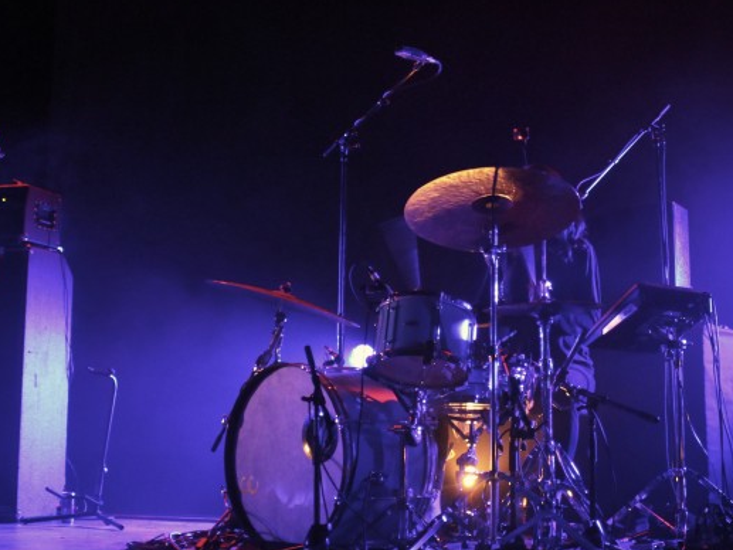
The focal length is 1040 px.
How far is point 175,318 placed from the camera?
280 inches

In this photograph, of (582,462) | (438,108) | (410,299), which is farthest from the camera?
(438,108)

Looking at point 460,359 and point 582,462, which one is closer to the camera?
point 460,359

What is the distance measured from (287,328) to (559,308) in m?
2.73

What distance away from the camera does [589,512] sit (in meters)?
4.41

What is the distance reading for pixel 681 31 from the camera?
626 cm

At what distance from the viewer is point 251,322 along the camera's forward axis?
6976mm

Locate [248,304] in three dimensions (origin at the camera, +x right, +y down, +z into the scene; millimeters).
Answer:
(-766, 187, 7000)

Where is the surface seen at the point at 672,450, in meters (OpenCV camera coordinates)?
(1.58, 0.90, 5.29)

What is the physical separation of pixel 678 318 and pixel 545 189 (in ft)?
2.66

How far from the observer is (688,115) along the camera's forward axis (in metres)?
6.24

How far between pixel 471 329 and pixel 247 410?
42.9 inches

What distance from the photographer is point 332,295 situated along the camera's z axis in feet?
22.1

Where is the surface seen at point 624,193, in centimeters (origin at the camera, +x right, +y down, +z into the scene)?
(163, -51, 647)

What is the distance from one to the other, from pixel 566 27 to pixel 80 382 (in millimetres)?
3985

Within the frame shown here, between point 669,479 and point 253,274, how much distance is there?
308 cm

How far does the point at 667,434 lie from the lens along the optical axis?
17.2ft

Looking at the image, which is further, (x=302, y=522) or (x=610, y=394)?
(x=610, y=394)

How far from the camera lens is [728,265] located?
6182 millimetres

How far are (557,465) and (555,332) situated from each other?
0.82 m

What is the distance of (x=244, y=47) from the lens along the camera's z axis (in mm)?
7194

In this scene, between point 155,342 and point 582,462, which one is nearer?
point 582,462

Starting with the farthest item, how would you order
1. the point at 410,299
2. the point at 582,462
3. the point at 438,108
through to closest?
the point at 438,108 → the point at 582,462 → the point at 410,299
